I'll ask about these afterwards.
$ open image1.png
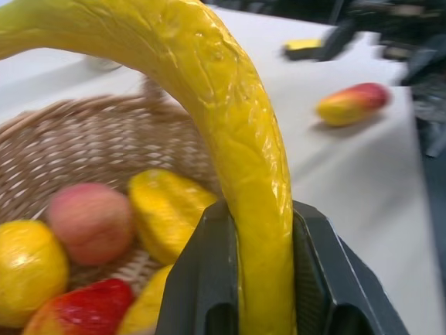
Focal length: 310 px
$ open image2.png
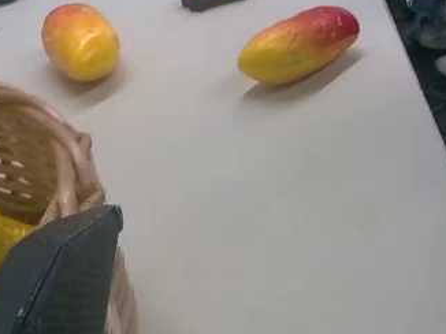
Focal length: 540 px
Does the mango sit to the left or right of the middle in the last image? right
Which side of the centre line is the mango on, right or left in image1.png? left
